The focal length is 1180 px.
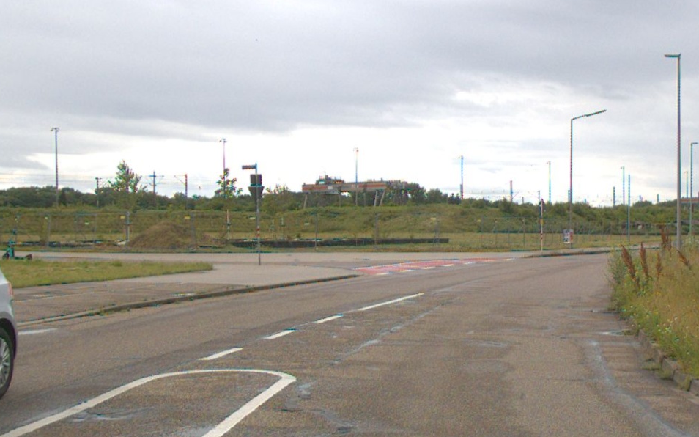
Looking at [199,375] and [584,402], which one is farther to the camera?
[199,375]

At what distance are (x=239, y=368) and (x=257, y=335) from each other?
151 inches

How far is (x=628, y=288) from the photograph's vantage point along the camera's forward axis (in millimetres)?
23597

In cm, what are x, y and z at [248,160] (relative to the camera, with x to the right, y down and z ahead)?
(-398, -217, 4747)

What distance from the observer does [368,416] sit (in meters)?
9.15

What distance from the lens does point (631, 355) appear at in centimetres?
1409

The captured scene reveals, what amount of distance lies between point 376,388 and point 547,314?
10.1 m

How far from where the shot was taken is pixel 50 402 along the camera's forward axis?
9873 mm

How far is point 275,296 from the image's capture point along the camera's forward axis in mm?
24170

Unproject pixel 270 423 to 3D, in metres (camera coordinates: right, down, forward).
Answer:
(-0.58, 1.46, 8.93)

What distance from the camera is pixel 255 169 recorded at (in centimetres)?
4739

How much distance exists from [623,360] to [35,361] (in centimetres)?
657

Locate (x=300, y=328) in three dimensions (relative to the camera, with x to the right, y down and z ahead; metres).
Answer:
(-0.69, 1.50, 17.14)

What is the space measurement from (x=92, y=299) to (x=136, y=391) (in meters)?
11.3

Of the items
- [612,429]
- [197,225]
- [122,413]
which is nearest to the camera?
[612,429]

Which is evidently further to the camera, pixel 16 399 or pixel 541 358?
pixel 541 358

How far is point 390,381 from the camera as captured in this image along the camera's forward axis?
11.2 m

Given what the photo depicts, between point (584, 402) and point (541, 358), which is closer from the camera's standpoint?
point (584, 402)

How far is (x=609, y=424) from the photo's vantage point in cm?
897

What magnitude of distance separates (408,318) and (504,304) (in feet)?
14.6

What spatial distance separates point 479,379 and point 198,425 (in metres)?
3.64

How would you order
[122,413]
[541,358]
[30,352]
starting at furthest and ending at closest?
[541,358], [30,352], [122,413]

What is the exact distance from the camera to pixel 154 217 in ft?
233
